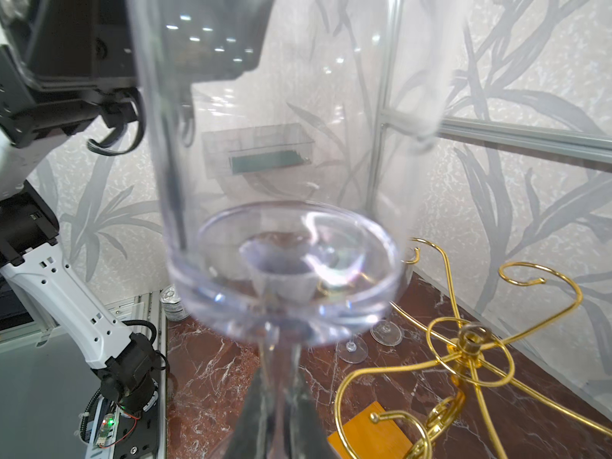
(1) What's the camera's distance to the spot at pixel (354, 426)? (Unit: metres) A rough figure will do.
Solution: 0.44 metres.
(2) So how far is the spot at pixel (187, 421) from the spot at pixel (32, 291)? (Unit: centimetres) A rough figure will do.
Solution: 33 centimetres.
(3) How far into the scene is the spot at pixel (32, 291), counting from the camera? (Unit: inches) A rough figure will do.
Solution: 12 inches.
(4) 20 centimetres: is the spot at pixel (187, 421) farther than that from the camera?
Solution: Yep.
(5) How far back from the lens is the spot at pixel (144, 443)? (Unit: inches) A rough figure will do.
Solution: 16 inches.
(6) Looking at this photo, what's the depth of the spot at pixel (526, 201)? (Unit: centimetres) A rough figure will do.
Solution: 57 centimetres.
